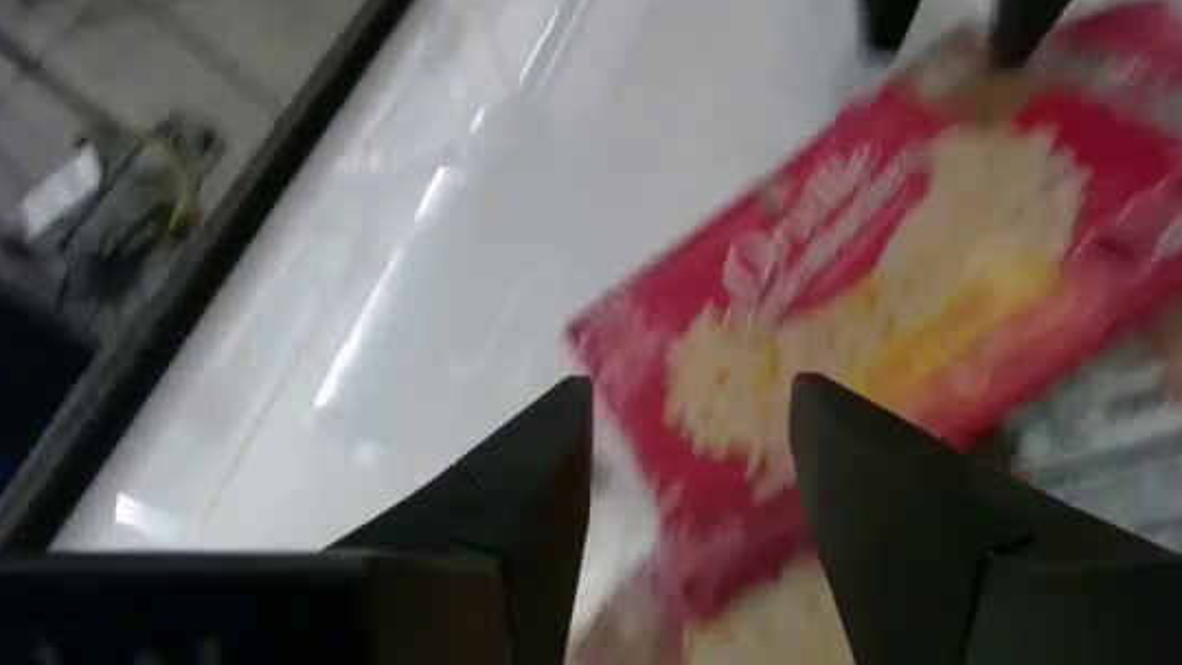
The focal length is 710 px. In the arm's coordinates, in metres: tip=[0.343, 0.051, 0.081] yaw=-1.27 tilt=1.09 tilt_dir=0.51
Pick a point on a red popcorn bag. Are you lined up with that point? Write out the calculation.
Red popcorn bag: pixel (948, 251)
Going straight down, the gripper lands at: (798, 579)
Gap right in the picture ≈ 0.053 m
Gap up in the picture ≈ 0.068 m
Picture right, in the arm's axes = (cos(yaw), sin(yaw)) = (cos(-1.27), sin(-1.27)) = (0.296, -0.955)
Picture up, in the arm's axes = (-sin(yaw), cos(yaw)) = (0.955, 0.296)
Move = gap right × picture right + gap up × picture up = 0.053 × (0.296, -0.955) + 0.068 × (0.955, 0.296) = (0.081, -0.030) m
New position = tip + move = (0.343, 0.051) + (0.081, -0.030) = (0.424, 0.021) m
Distance to move = √(0.081² + (-0.030)²) = 0.086 m
Lined up (within 0.02 m)? 0.086 ≥ 0.02, so no
